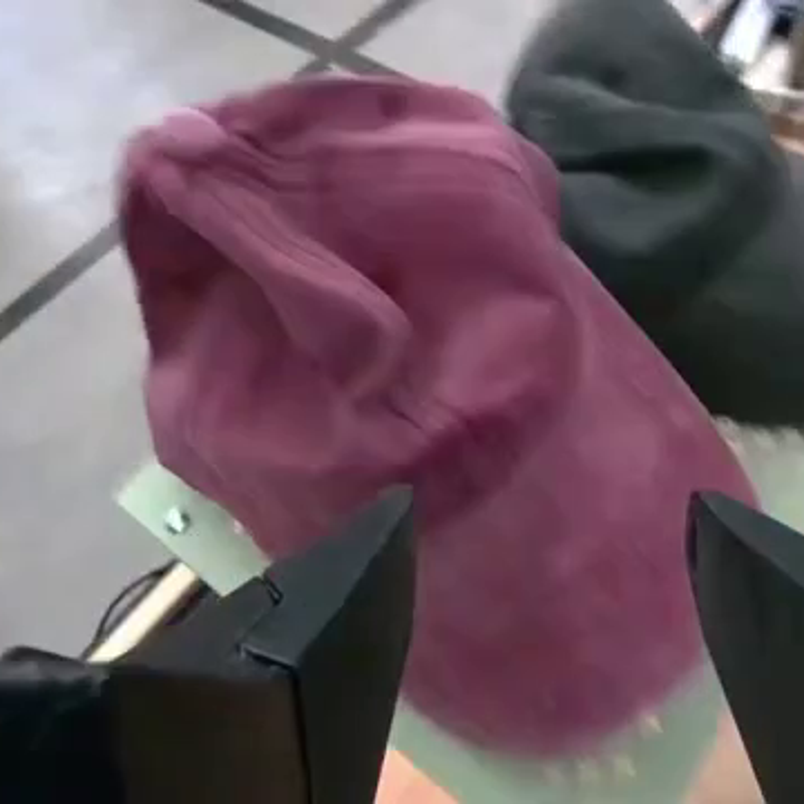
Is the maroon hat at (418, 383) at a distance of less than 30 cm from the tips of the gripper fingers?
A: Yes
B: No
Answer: A: Yes
